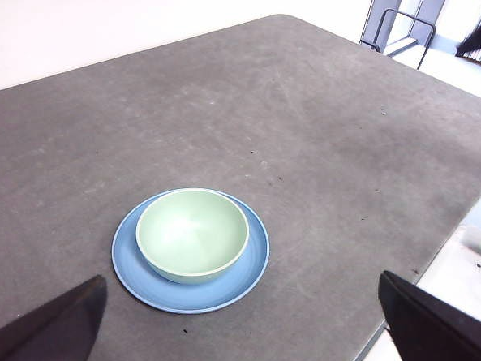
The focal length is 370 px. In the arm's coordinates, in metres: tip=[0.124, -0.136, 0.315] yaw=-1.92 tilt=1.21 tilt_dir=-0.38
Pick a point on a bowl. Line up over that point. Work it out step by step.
Bowl: at (191, 234)
Going straight down, the gripper lands: below the image
Gap right in the image ≈ -0.058 m
Gap up in the image ≈ 0.278 m
Image right, in the arm's axes = (cos(yaw), sin(yaw)) = (cos(-1.92), sin(-1.92)) = (-0.342, -0.940)
Image up, in the arm's axes = (-sin(yaw), cos(yaw)) = (0.940, -0.342)
Move = gap right · image right + gap up · image up = -0.058 · (-0.342, -0.940) + 0.278 · (0.940, -0.342) = (0.281, -0.041) m
Target = tip + move = (0.124, -0.136) + (0.281, -0.041) = (0.405, -0.177) m
Length of the move = √(0.281² + (-0.041)²) = 0.284 m
Lined up already (within 0.02 m)? 0.284 ≥ 0.02, so no
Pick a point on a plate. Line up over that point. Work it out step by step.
Plate: at (251, 264)
Going straight down, the gripper lands: below the image
Gap right in the image ≈ 0.027 m
Gap up in the image ≈ 0.228 m
Image right, in the arm's axes = (cos(yaw), sin(yaw)) = (cos(-1.92), sin(-1.92)) = (-0.342, -0.940)
Image up, in the arm's axes = (-sin(yaw), cos(yaw)) = (0.940, -0.342)
Move = gap right · image right + gap up · image up = 0.027 · (-0.342, -0.940) + 0.228 · (0.940, -0.342) = (0.205, -0.103) m
Target = tip + move = (0.124, -0.136) + (0.205, -0.103) = (0.329, -0.239) m
Length of the move = √(0.205² + (-0.103)²) = 0.229 m
Lined up already (within 0.02 m)? 0.229 ≥ 0.02, so no
